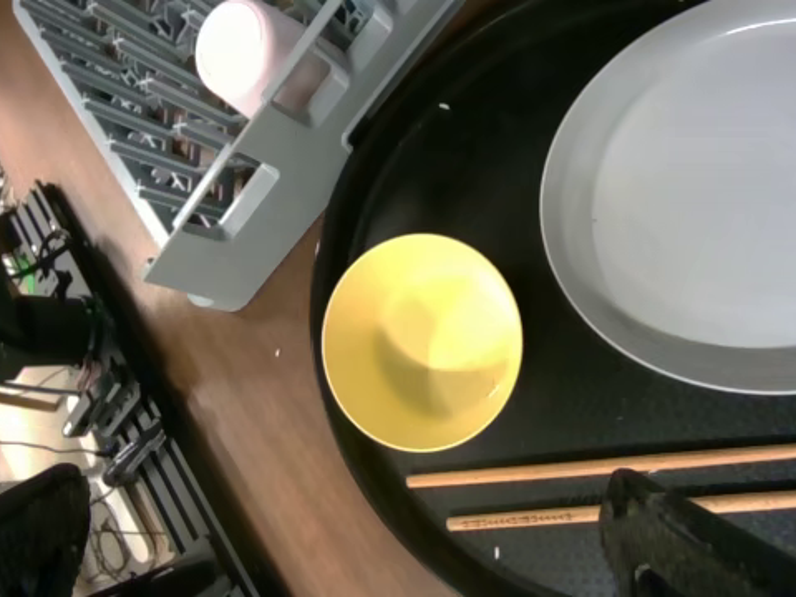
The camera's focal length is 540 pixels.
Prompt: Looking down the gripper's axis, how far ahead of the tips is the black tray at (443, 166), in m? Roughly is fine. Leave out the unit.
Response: 0.28

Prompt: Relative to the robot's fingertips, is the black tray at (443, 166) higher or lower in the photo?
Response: higher

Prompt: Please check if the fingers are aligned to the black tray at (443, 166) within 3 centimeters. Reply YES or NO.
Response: NO

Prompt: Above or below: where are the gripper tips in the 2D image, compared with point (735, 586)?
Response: above

